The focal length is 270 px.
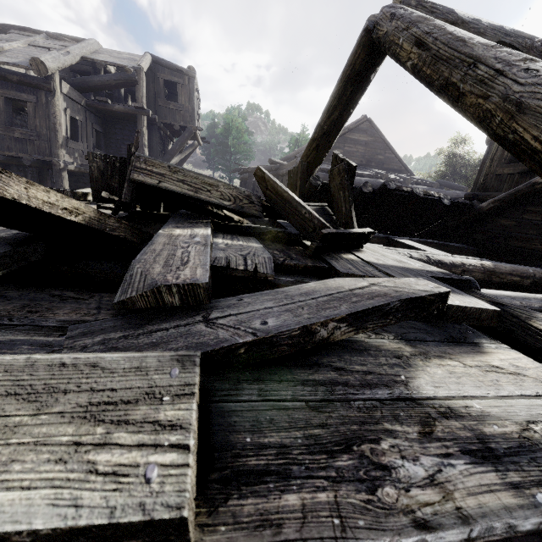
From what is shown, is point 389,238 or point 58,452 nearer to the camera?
point 58,452

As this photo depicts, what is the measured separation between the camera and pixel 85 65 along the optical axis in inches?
613

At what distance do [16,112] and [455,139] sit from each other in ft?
92.5

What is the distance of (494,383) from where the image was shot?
1.13 meters

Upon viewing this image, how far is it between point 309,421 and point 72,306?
1.16m

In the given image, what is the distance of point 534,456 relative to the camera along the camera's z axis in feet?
2.58

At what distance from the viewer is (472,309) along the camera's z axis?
1436 mm

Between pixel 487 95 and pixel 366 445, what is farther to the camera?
pixel 487 95

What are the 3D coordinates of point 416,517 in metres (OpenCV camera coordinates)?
(0.31, 0.53, 0.58)

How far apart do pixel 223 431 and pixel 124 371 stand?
0.99 feet

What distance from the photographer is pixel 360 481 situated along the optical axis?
0.64m

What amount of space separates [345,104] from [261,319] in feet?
15.0

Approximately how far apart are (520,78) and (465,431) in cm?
197

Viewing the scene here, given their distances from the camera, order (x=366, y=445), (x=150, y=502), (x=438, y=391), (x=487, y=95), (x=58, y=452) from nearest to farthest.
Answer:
(x=150, y=502)
(x=58, y=452)
(x=366, y=445)
(x=438, y=391)
(x=487, y=95)

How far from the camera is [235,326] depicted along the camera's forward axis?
3.41 feet

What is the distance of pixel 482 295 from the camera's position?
6.74 feet

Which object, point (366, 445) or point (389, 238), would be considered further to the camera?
point (389, 238)

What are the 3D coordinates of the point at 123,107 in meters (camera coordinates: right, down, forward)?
(-6.87, -7.62, 12.60)

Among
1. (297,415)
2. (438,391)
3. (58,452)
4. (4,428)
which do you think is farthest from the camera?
(438,391)

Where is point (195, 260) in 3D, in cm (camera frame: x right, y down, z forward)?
(-39, -5, 139)

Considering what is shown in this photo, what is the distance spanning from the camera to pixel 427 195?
6.70 meters

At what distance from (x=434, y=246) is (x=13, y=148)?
578 inches

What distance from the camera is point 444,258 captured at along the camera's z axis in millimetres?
4129
